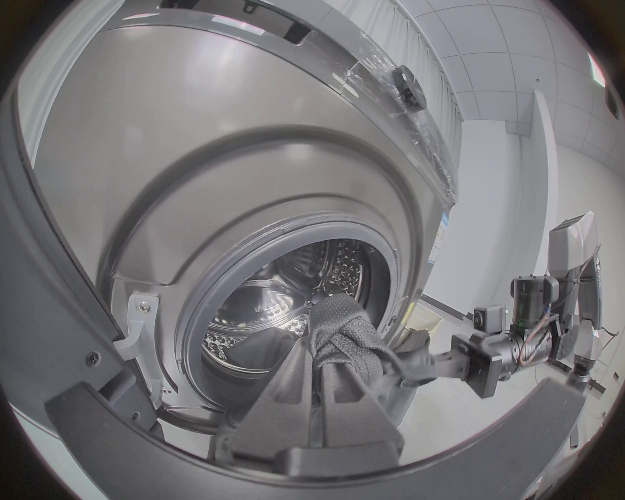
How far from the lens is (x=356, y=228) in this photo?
166 mm

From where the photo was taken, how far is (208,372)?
0.170m

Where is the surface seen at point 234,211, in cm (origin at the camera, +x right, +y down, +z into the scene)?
(-5.3, -2.6, 10.7)

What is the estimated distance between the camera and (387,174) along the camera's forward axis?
17.0cm

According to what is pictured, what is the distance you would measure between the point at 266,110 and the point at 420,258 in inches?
12.44

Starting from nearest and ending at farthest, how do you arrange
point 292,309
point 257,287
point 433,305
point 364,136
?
1. point 364,136
2. point 257,287
3. point 292,309
4. point 433,305

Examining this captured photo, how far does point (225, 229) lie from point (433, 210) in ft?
1.014

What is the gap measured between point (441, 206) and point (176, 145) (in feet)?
1.263

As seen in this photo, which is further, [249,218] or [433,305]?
[433,305]

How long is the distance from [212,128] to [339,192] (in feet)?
0.367

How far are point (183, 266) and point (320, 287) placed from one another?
20.40 inches

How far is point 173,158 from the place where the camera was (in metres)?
0.070

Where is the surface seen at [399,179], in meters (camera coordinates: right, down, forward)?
(0.103, -0.083, 0.178)

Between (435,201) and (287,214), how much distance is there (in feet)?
0.866

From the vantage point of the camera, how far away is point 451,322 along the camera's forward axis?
156.9 centimetres

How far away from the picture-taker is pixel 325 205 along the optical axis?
0.147 m

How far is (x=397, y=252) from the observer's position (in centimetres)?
22.5

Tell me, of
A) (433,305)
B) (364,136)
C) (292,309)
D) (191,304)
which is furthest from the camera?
(433,305)

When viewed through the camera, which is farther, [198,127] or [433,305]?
[433,305]

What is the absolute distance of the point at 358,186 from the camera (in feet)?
0.522

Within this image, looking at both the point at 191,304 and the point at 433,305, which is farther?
the point at 433,305

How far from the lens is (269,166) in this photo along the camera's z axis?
10.8 centimetres

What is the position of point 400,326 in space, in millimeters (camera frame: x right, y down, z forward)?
(202, 174, 341)
